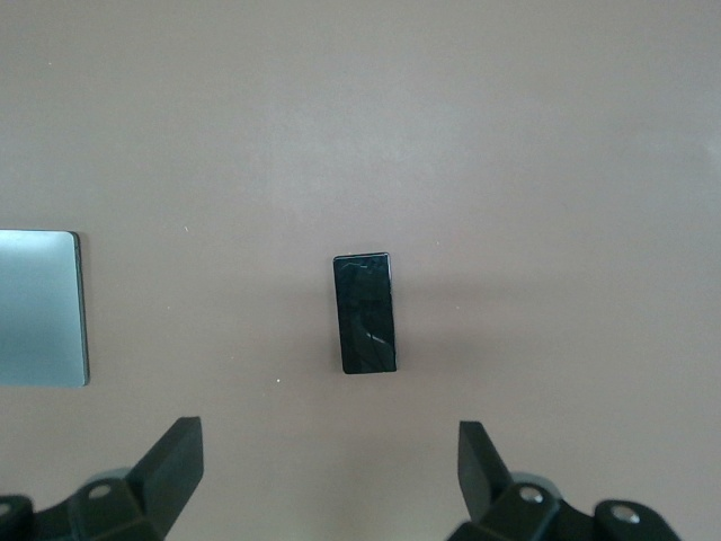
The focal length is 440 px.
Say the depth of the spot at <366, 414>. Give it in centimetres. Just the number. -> 58.9
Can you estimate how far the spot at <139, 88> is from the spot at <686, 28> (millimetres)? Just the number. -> 667
